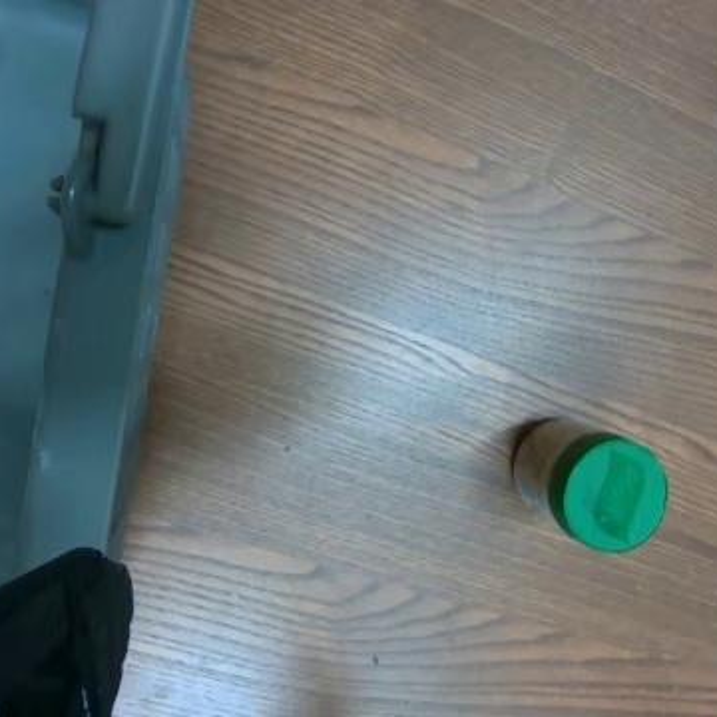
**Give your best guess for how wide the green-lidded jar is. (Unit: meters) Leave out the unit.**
0.060

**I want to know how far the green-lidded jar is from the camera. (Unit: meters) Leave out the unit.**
0.361

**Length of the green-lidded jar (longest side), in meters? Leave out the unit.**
0.100

